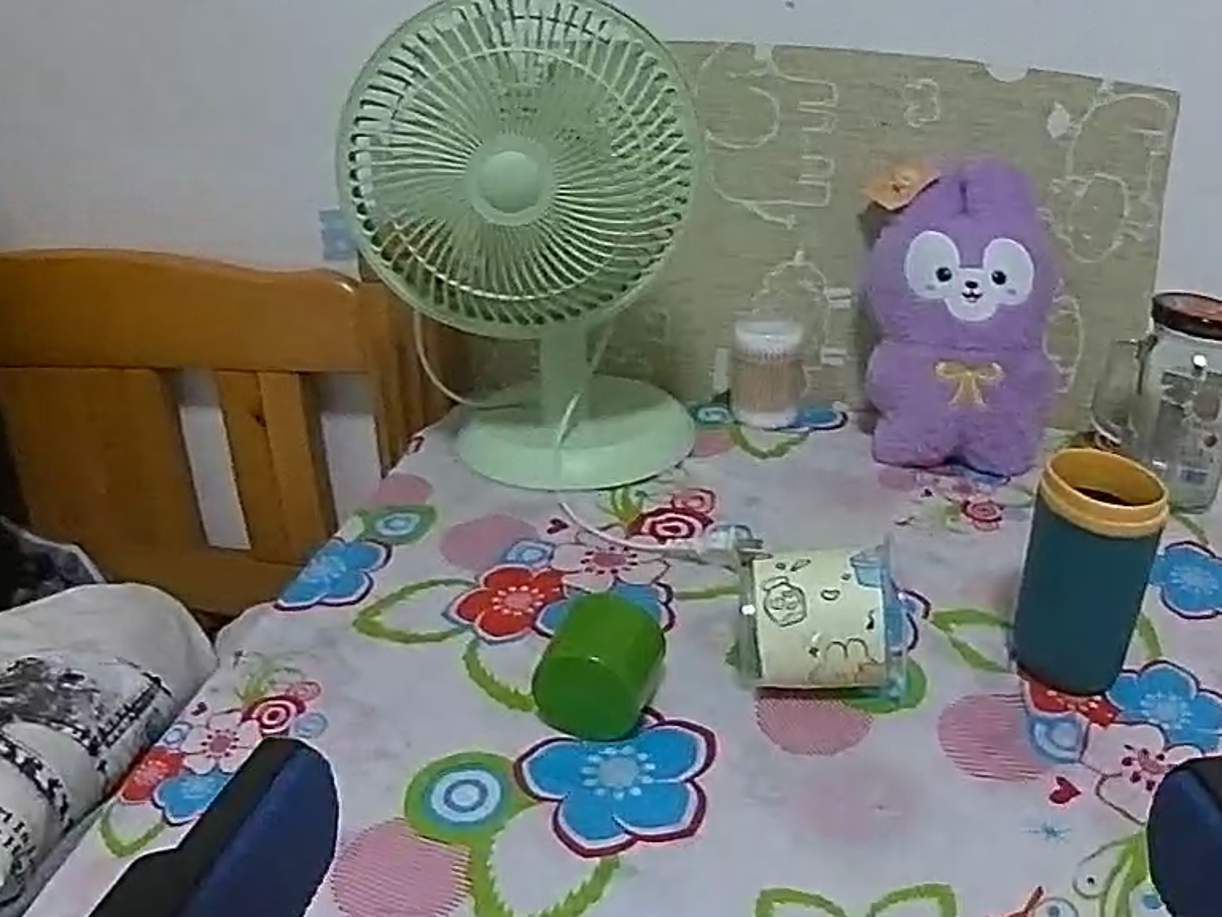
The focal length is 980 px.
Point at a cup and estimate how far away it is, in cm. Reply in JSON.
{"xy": [1101, 510], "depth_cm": 41.8}
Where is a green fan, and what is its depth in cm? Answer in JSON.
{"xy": [517, 144], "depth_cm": 51.7}
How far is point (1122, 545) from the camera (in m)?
0.422
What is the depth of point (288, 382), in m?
0.791
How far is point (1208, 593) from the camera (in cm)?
54.8
